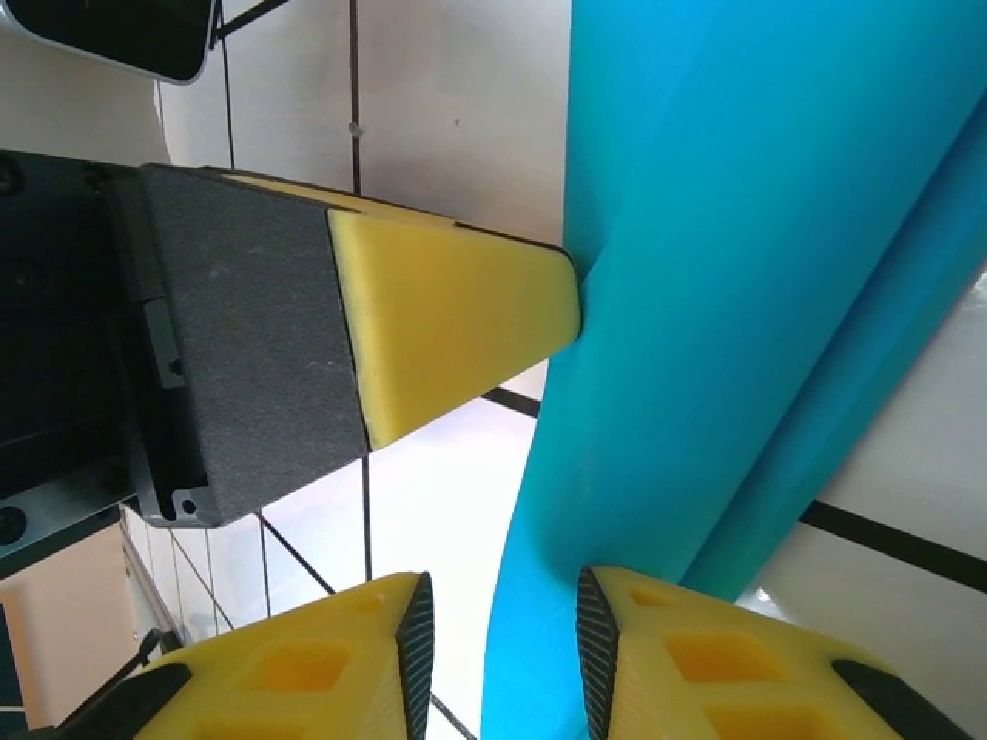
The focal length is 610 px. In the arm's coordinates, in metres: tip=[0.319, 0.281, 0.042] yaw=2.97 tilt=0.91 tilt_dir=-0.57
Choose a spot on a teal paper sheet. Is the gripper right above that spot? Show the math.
Teal paper sheet: at (804, 122)
Going straight down, the gripper lands at: (580, 568)
Gap right in the image ≈ 0.033 m
Gap up in the image ≈ 0.067 m
Image right, in the arm's axes = (cos(yaw), sin(yaw)) = (cos(2.97), sin(2.97)) = (-0.985, 0.171)
Image up, in the arm's axes = (-sin(yaw), cos(yaw)) = (-0.171, -0.985)
Move = gap right * image right + gap up * image up = 0.033 * (-0.985, 0.171) + 0.067 * (-0.171, -0.985) = (-0.044, -0.060) m
Goal = tip + move = (0.319, 0.281) + (-0.044, -0.060) = (0.275, 0.221) m
Distance to move = sqrt((-0.044)^2 + (-0.060)^2) = 0.074 m
Lined up (within 0.02 m)? 0.074 >= 0.02, so no
